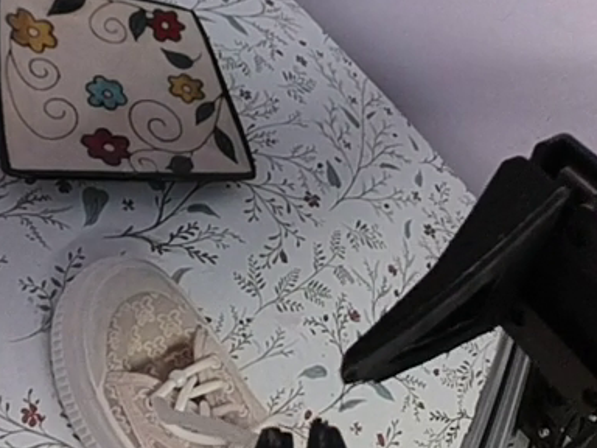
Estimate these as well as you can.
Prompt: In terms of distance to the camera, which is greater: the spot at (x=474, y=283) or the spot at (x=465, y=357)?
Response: spot at (x=465, y=357)

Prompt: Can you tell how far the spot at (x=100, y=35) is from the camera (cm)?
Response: 42.5

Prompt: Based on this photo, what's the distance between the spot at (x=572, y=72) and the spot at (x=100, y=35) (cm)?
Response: 54.7

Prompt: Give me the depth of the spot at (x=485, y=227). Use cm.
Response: 14.0

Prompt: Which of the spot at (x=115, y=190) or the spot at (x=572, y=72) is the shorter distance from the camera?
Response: spot at (x=115, y=190)

